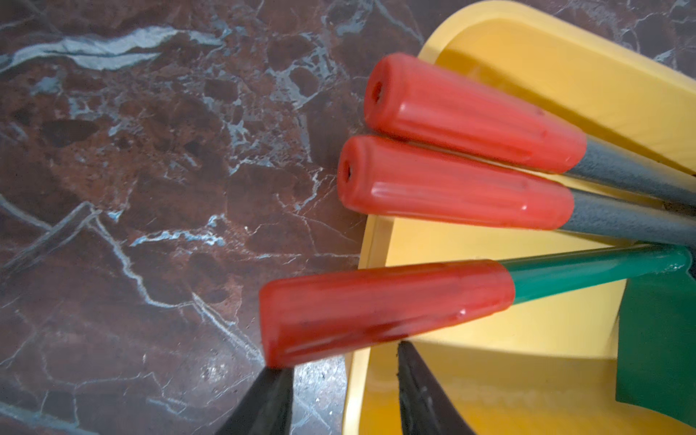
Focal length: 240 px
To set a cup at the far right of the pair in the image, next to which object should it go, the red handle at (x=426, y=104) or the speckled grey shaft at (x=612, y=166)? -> the speckled grey shaft
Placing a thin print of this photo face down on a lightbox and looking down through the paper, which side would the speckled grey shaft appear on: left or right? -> left
